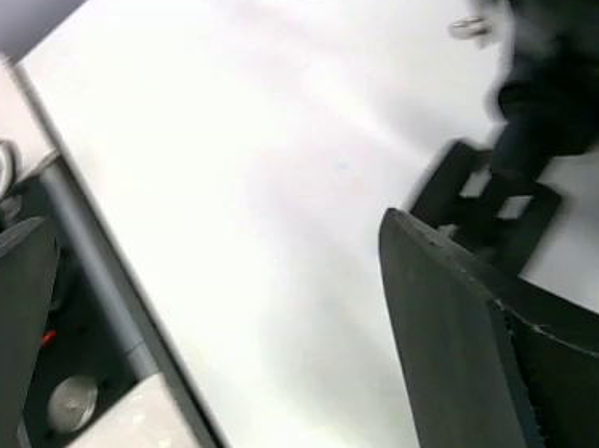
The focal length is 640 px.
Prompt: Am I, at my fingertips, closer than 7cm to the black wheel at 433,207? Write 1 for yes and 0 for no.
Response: 0

